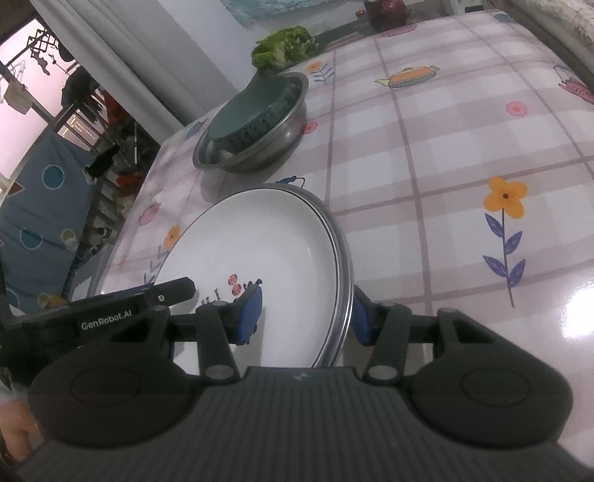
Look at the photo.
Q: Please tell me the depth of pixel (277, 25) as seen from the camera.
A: 167.7 centimeters.
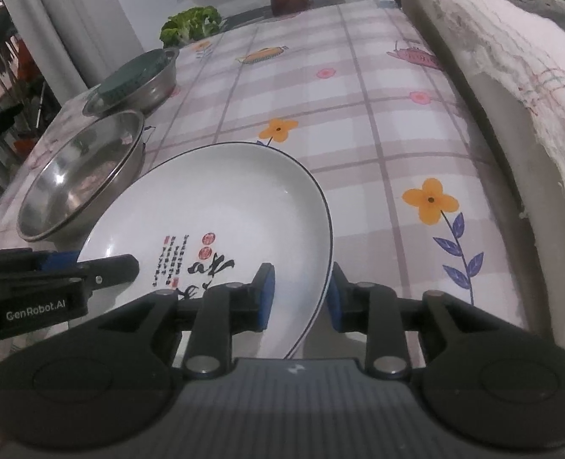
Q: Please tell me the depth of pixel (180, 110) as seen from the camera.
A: 35.5 centimeters.
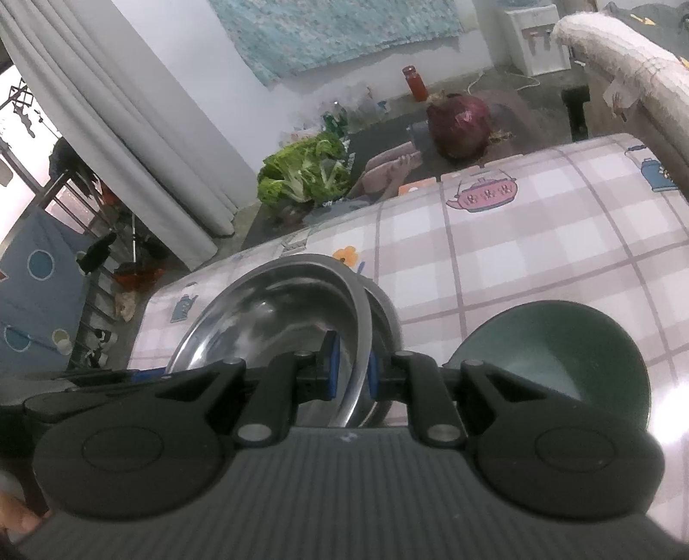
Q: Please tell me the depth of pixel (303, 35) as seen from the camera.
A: 144.6 centimeters.
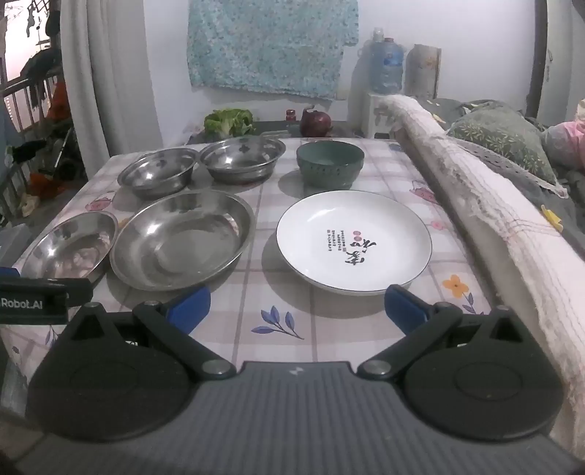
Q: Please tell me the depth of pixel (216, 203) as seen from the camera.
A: 38.1 centimeters.
